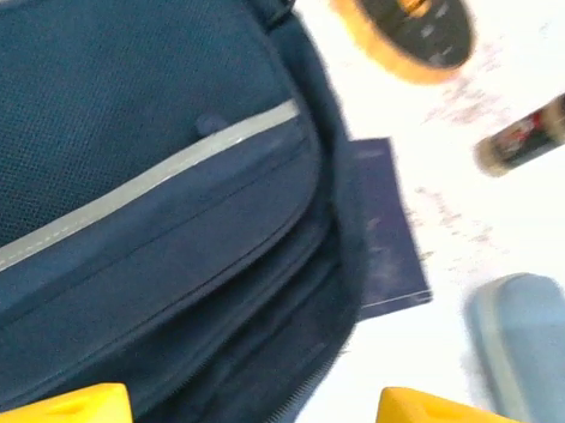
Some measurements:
1. Measured against the bag at (84, 207), does the small bottle at (551, 126) sit left or right in the frame?
[1] left [2] right
[2]
2. Relative to the bag at (84, 207), is the grey case at (539, 356) on the left or the right in the image?
[1] left [2] right
[2]
3. To get to the small bottle at (551, 126), which way along the depth axis does the bag at (84, 207) move, closer to the camera or farther from it?
[1] closer [2] farther
[2]
